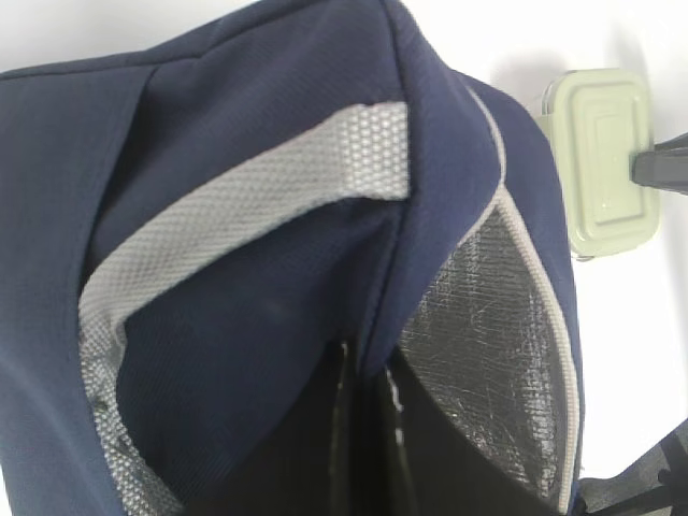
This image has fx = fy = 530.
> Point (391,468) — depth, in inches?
Approximately 2.8 in
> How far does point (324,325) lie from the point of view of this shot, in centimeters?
Approximately 11.0 cm
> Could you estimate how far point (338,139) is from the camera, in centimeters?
Approximately 9.1 cm
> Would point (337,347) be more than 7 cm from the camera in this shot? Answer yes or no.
Yes
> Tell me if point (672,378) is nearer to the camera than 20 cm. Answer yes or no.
No
